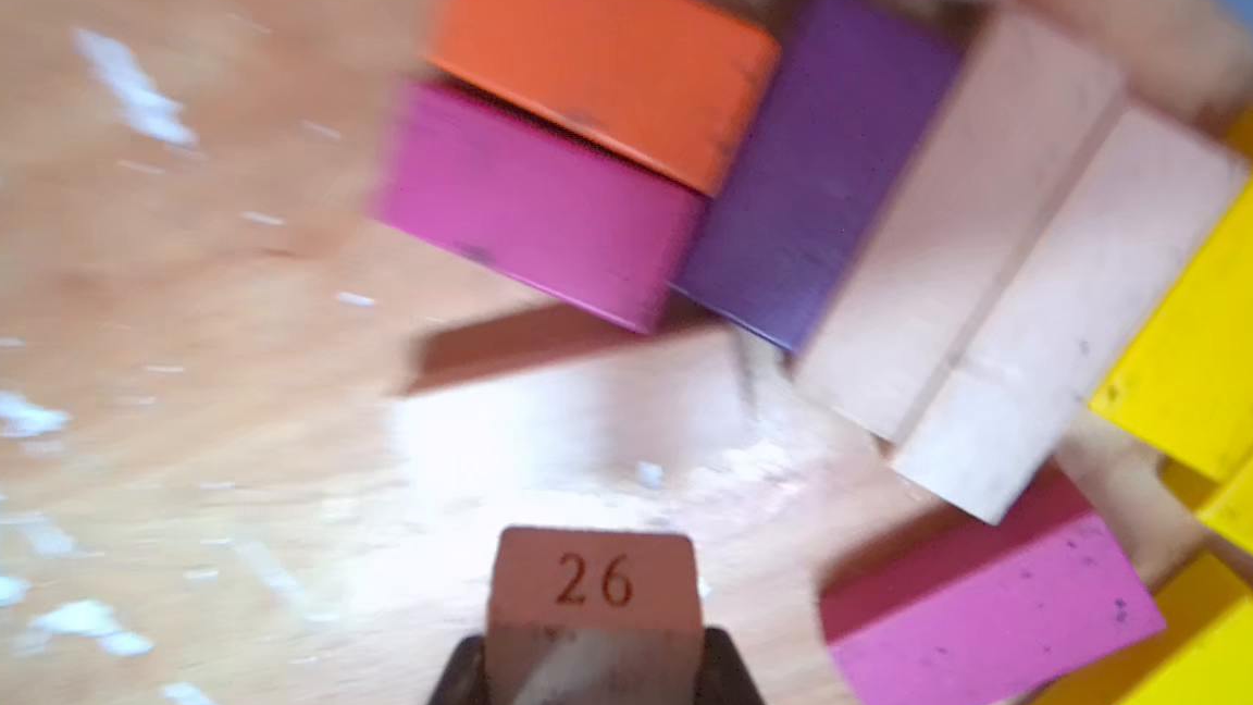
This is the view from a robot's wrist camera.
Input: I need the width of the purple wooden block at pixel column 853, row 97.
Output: About 0.028 metres.
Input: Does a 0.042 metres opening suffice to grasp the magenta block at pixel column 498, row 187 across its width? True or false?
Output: True.
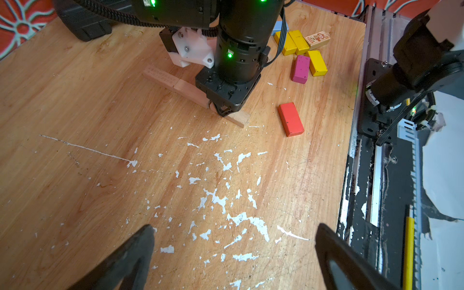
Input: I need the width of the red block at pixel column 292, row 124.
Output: About 0.033 metres.
